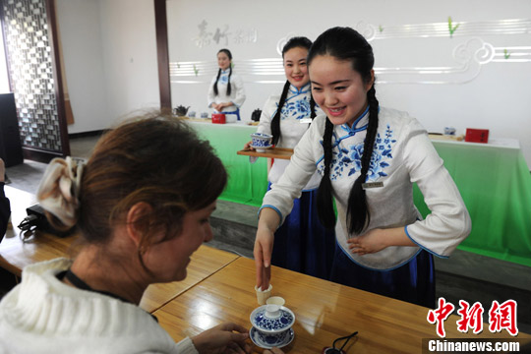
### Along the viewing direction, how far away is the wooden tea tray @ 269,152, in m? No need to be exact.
2.07 m.

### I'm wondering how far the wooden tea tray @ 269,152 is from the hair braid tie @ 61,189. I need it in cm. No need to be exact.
134 cm.

